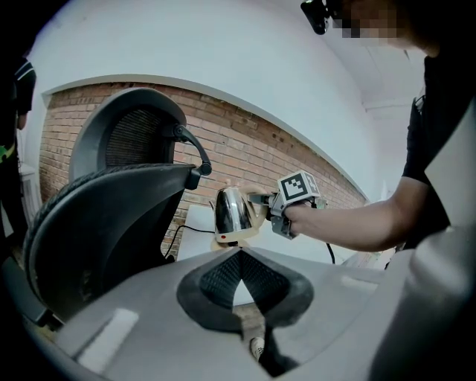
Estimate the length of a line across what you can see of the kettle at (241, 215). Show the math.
Actual size ≈ 17.1 cm
Edge pixels: (241, 187), (241, 239)
Size in the image = 239 - 187 = 52 px
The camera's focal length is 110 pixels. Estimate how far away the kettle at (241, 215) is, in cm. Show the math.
Depth = focal length × actual size / size in the image = 110 × 17.1 / 52 = 36.2 cm
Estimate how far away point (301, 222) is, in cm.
24.0
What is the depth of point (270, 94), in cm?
57.1
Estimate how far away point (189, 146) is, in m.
0.63
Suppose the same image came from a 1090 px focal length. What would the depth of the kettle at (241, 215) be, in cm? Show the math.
Depth = focal length × actual size / size in the image = 1090 × 17.1 / 52 = 358.4 cm
